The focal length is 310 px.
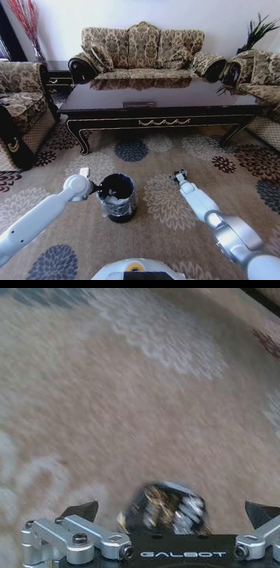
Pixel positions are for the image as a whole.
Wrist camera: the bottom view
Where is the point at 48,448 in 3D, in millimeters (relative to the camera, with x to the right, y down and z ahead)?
(-84, 19, 292)

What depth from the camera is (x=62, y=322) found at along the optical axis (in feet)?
1.489

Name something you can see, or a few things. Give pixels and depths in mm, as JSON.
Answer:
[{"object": "dark crumpled wrapper", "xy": [162, 504], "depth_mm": 258}]

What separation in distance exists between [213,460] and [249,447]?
107 millimetres

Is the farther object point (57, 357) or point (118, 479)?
point (57, 357)

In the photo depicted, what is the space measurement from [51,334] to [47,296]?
0.103 meters

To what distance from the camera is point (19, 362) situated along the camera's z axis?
35.1 cm

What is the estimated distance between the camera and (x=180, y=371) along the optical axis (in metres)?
0.539

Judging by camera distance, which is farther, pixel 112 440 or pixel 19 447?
pixel 112 440

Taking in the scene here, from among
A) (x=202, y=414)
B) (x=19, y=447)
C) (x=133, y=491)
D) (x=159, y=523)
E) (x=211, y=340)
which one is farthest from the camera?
(x=211, y=340)

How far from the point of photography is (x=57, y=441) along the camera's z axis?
303 millimetres

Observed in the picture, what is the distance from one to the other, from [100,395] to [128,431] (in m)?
0.058

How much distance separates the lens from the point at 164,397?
0.455m

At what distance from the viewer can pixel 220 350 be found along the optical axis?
719mm

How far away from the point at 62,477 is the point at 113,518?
0.058m

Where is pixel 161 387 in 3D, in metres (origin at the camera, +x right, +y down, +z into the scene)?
(0.033, -0.061, 0.471)

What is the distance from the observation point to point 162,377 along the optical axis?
493 millimetres

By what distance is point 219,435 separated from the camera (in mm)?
461
